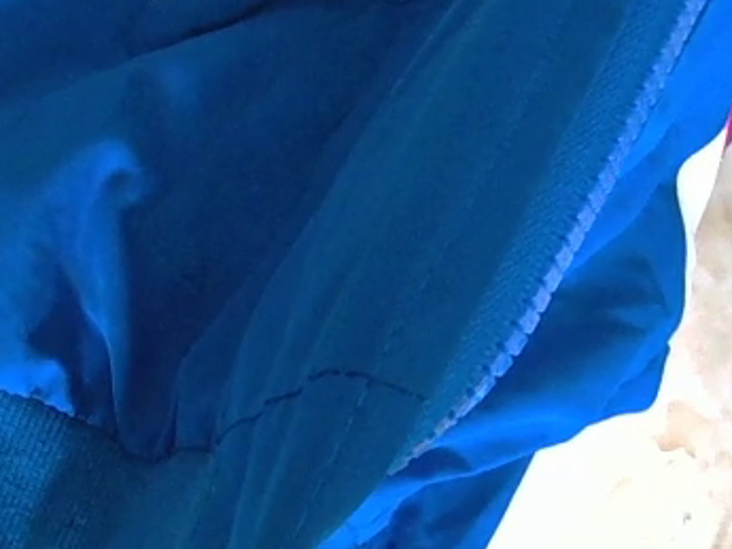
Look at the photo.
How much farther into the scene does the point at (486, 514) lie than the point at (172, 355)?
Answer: 0.078m
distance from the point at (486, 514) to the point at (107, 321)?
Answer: 0.158m
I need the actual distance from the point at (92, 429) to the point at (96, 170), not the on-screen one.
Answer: 0.069m
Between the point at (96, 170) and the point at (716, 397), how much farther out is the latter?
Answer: 0.243m
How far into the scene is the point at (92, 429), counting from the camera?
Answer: 0.216m
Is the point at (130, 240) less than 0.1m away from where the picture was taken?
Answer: no
